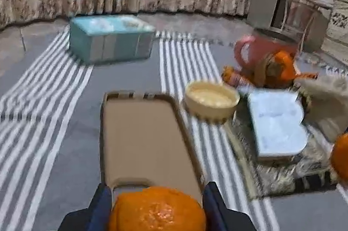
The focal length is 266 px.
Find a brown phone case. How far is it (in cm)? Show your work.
Location: (147, 135)
Edges: (101, 144), (194, 148)
Size in the image = sqrt((194 - 101)**2 + (148 - 144)**2) = 93 px
Real size ~ 7.9 cm
Distance from the camera = focal length * real size / size in the image = 266 * 7.9 / 93 = 22.6 cm
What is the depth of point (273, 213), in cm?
18.5
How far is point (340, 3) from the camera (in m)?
1.668
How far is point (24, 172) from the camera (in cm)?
18.2
